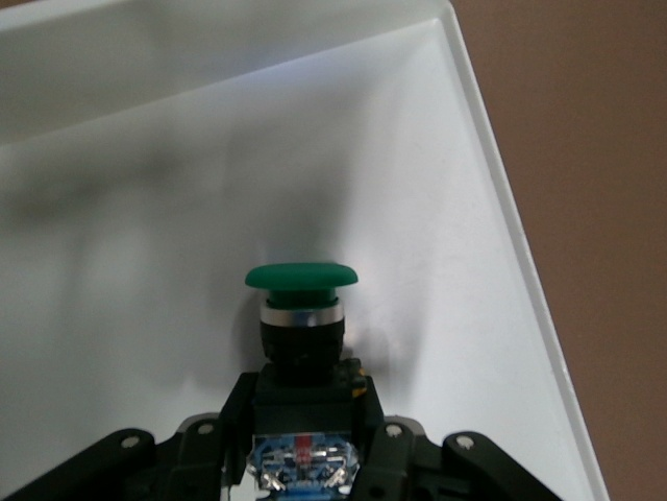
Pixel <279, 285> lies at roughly 13.9 centimetres from the camera.
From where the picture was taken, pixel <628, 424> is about 19.9 centimetres away.
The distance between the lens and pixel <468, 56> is 18.5 centimetres.
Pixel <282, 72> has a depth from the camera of 17.8 centimetres.
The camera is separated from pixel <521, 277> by 18.8 centimetres.
